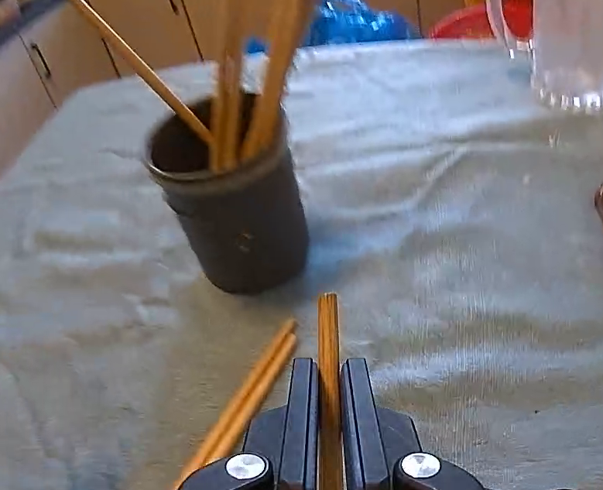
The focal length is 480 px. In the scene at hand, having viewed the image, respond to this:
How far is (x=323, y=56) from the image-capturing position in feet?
1.684

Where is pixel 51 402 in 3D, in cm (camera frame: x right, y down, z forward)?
(-16.3, 10.1, 26.6)

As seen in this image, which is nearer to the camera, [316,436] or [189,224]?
[316,436]

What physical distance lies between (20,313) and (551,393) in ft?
1.212

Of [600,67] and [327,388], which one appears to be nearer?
[327,388]

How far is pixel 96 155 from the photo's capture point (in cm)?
46.8

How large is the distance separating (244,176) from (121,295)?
14.9 centimetres

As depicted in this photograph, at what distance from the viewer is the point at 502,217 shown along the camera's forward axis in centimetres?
29.7

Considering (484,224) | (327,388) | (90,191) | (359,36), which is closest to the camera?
(327,388)

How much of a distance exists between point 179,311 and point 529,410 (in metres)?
0.216

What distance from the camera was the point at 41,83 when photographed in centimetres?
123.4

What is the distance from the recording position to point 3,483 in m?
0.228

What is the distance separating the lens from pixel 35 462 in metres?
0.237

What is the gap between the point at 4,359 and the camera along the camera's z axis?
0.977ft

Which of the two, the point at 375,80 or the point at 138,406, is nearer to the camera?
the point at 138,406

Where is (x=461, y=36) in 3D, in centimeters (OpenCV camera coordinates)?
(30.1, -39.7, 80.6)

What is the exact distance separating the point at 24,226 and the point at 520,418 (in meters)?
0.442

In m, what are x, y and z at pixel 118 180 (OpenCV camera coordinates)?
(-0.173, -0.060, 0.423)

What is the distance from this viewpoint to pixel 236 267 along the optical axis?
279 millimetres

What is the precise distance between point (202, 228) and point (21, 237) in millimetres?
256

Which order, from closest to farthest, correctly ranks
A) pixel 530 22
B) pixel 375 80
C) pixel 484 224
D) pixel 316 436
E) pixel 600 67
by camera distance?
pixel 316 436
pixel 484 224
pixel 600 67
pixel 375 80
pixel 530 22

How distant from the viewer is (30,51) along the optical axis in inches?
46.08

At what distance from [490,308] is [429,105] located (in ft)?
0.726
